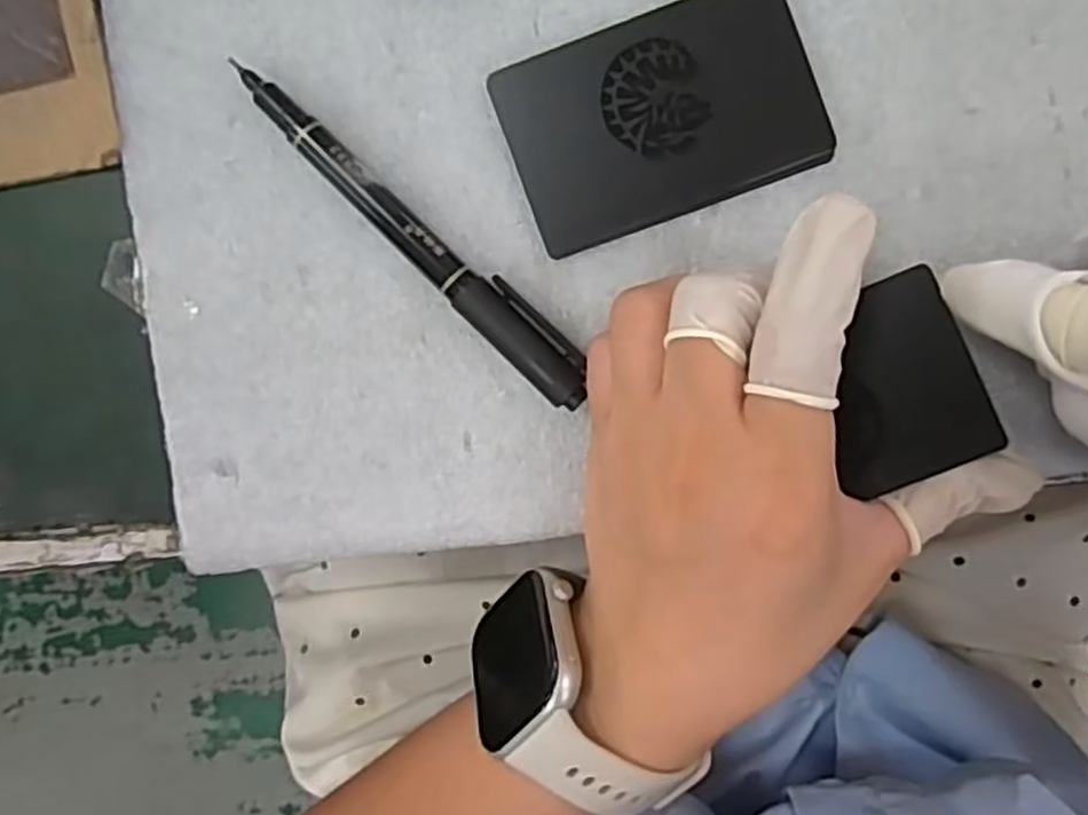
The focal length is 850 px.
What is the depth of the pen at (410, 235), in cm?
23.8
